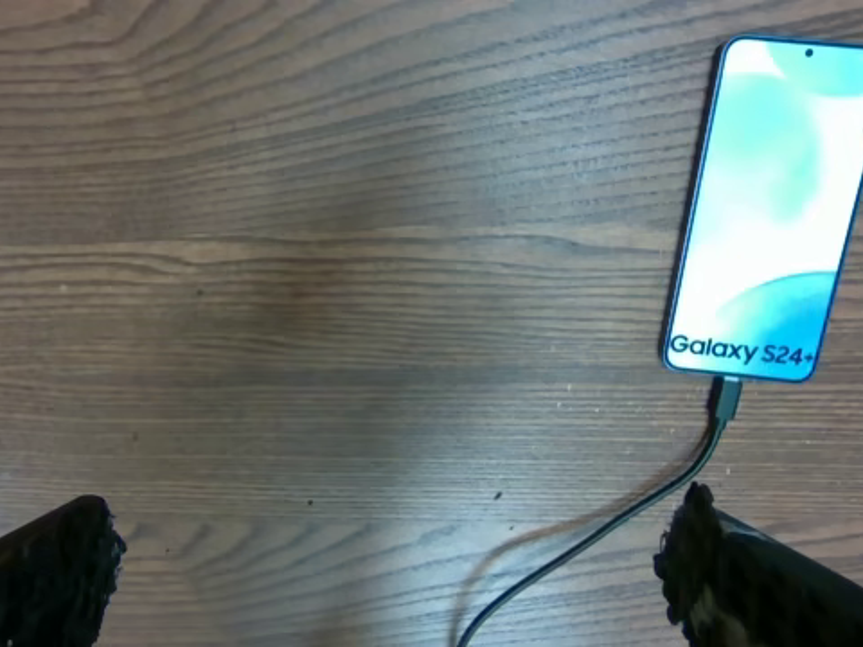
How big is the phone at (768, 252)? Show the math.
Physical size: about 15.6 cm
Endpoints: (745, 375), (810, 42)
Size in pixels = sqrt((810 - 745)^2 + (375 - 42)^2) = 339 px
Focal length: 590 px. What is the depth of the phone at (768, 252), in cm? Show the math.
Depth = focal length * physical size / size in pixels = 590 * 15.6 / 339 = 27.2 cm
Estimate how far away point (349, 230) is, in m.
0.296
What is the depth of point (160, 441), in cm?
32.6
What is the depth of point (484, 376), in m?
0.308
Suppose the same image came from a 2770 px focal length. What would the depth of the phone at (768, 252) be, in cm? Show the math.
Depth = focal length * physical size / size in pixels = 2770 * 15.6 / 339 = 127.5 cm
